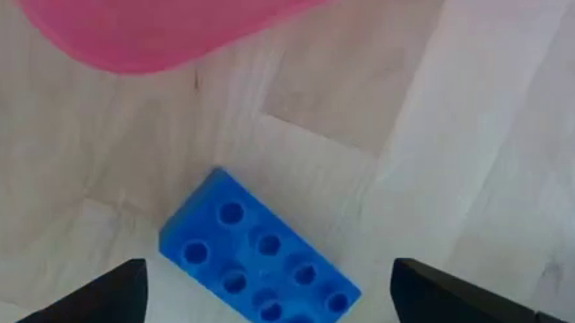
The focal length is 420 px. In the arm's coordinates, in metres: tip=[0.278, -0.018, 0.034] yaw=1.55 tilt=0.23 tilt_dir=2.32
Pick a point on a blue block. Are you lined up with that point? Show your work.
Blue block: at (258, 279)
Going straight down, the gripper lands at: (254, 254)
Offset right in the image ~ 0.001 m
Offset up in the image ~ -0.008 m
Image right, in the arm's axes = (cos(yaw), sin(yaw)) = (cos(1.55), sin(1.55)) = (0.021, 1.000)
Image up, in the arm's axes = (-sin(yaw), cos(yaw)) = (-1.000, 0.021)
Move = offset right * image right + offset up * image up = 0.001 * (0.021, 1.000) + (-0.008) * (-1.000, 0.021) = (0.008, 0.001) m
New position = tip + move = (0.278, -0.018) + (0.008, 0.001) = (0.286, -0.017) m
Distance to move = sqrt(0.008**2 + 0.001**2) = 0.008 m
Lined up (within 0.02 m)? 0.008 < 0.02, so yes
